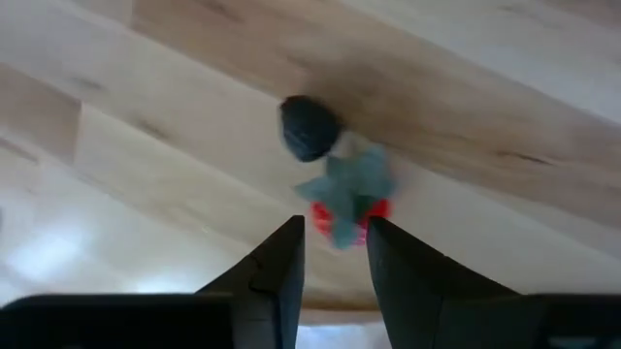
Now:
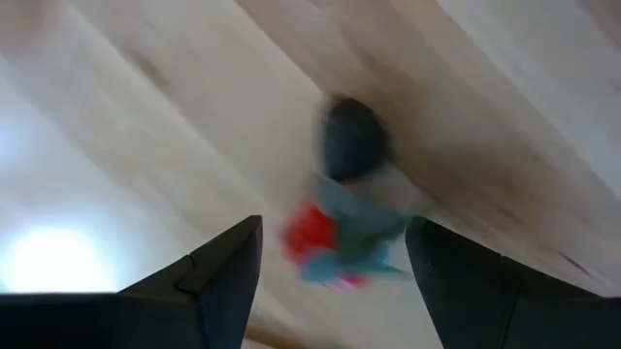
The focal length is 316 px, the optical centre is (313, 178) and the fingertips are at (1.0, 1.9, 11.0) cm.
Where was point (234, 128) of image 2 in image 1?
[227, 151]
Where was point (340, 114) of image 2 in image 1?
[289, 110]
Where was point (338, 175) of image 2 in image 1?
[307, 159]
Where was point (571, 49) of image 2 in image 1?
out of view
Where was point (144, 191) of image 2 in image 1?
[182, 219]
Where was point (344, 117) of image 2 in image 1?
[293, 112]
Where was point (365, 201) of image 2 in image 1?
[337, 168]
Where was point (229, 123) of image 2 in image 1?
[223, 148]
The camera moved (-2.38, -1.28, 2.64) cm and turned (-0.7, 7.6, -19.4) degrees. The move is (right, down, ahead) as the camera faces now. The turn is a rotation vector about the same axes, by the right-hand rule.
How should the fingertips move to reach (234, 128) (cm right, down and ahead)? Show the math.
Same point in image 1: (227, 151)
Lens distortion: small
With the camera's turn undone = (227, 151) rotated by (0.7, -7.6, 19.4) degrees = (196, 110)
Parallax in x = 196 - 234 = -38 px
Pixels from centre = 196 - 313 = -117 px
Depth = (focal length · move right - pixels from centre · move ahead) / parallax = (316 · (-2.38) - (-117) · 2.64) / (-38) = (-752.08 - (-308.88)) / (-38) = -443.2 / (-38) = 11.7 cm
Right of the camera = (x - centre x) · depth / focal length = (234 - 313) · 11.7 / 316 = -2.9 cm
Down from the camera = (y - centre y) · depth / focal length = (128 - 178) · 11.7 / 316 = -1.9 cm
From the fingertips = (right, down, depth) - fingertips = (-2.9, -1.9, 11.7) - (1.0, 1.9, 11.0) = (-3.9, -3.8, 0.7) cm
Is that point where the fingertips would close? no
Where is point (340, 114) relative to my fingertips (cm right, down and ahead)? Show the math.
Same point in image 1: (289, 110)
Lens distortion: small
With the camera's turn undone = (289, 110) rotated by (0.7, -7.6, 19.4) degrees = (272, 94)
Parallax in x = 272 - 340 = -68 px
Pixels from centre = 272 - 313 = -41 px
Depth = (focal length · move right - pixels from centre · move ahead) / parallax = (316 · (-2.38) - (-41) · 2.64) / (-68) = (-752.08 - (-108.24)) / (-68) = -643.84 / (-68) = 9.5 cm
Right of the camera = (x - centre x) · depth / focal length = (340 - 313) · 9.5 / 316 = 0.8 cm
Down from the camera = (y - centre y) · depth / focal length = (114 - 178) · 9.5 / 316 = -1.9 cm
From the fingertips = (right, down, depth) - fingertips = (0.8, -1.9, 9.5) - (1.0, 1.9, 11.0) = (-0.2, -3.8, -1.5) cm
Is that point where the fingertips would close? no
